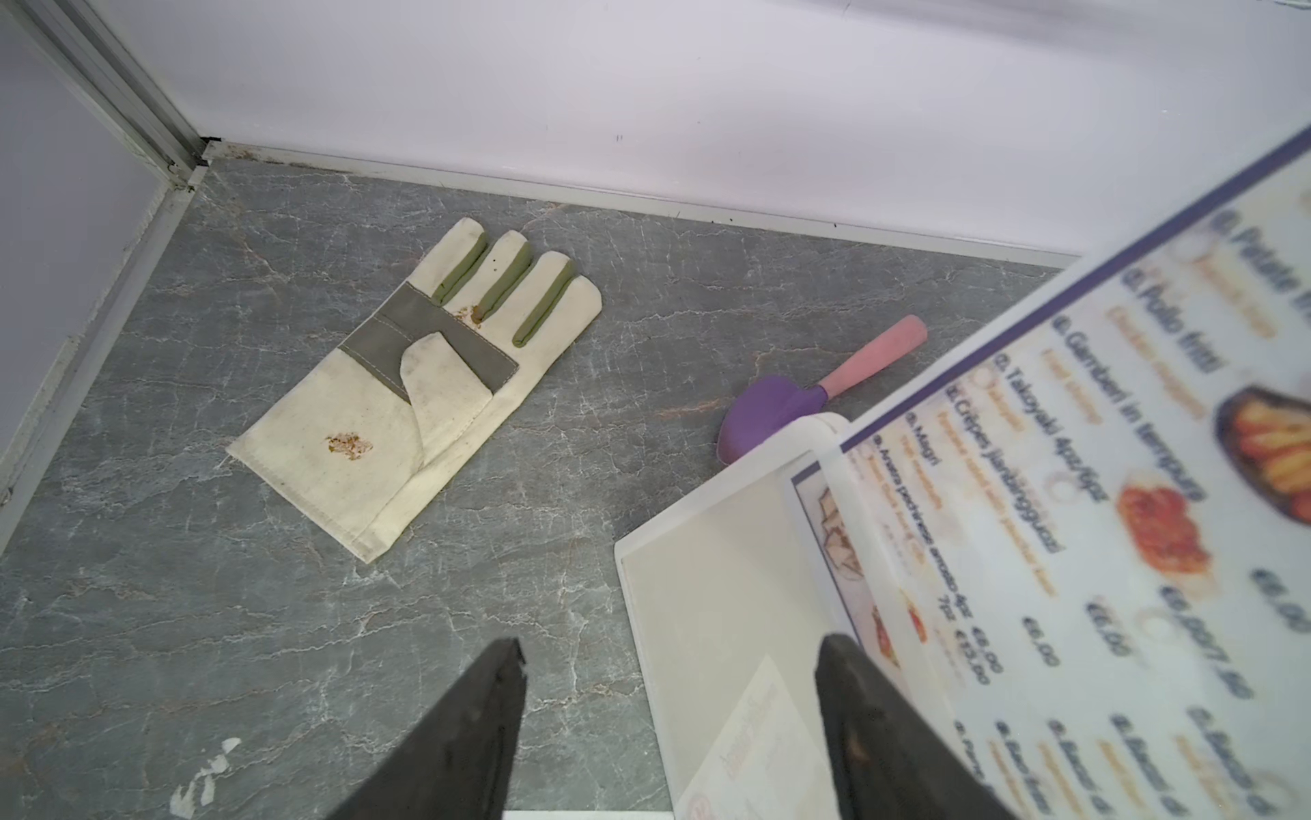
the pale work glove how wide
Answer:
roughly 13.4 cm
I want to know how far the white DIM SUM INN menu is from the camera.
Answer:
roughly 10.0 cm
